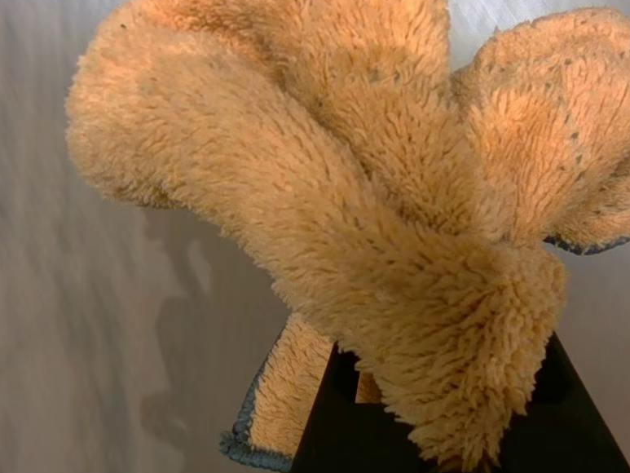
1. Need depth of the spot at pixel (36, 413) from the camera. [millimeters] Roughly is fine.
about 198 millimeters
2. What is the distance between the camera and the spot at pixel (78, 310) in millimeters? Roughly is fine.
about 185 millimeters
3. Tell me whether the spot at pixel (588, 269) is closer to the camera than the spot at pixel (63, 342).
yes
4. If I drew a straight line from the spot at pixel (148, 391) to the spot at pixel (114, 253), how long would it be in millimeters? Roughly is fine.
about 51 millimeters
5. Checking: how far is the spot at pixel (15, 327) from my camera right now in millimeters? Roughly is fine.
about 189 millimeters
